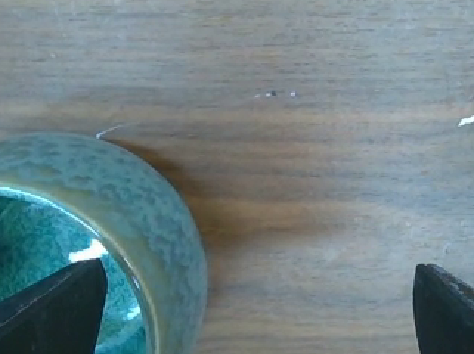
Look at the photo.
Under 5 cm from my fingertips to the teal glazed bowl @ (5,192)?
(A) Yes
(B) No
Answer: B
